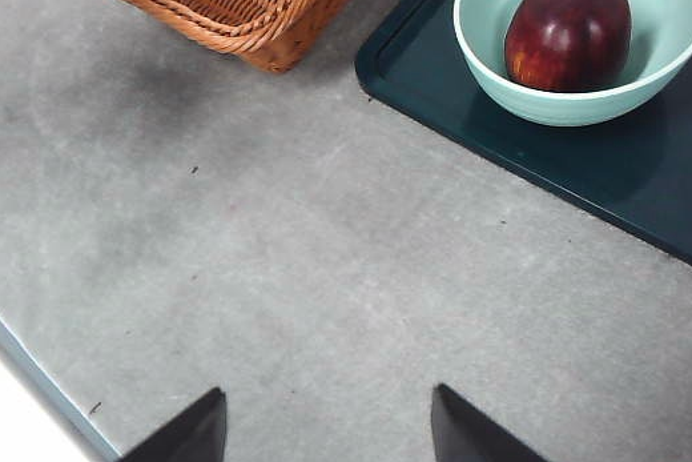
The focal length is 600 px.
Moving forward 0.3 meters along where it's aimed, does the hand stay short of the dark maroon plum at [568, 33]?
No
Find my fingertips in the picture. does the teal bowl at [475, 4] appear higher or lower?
Higher
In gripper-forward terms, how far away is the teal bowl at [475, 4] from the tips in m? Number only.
0.253
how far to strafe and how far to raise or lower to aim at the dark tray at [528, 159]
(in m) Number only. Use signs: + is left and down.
-0.111, -0.006
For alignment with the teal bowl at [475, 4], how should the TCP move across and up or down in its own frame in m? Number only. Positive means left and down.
-0.081, -0.084
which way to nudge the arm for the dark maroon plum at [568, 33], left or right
right
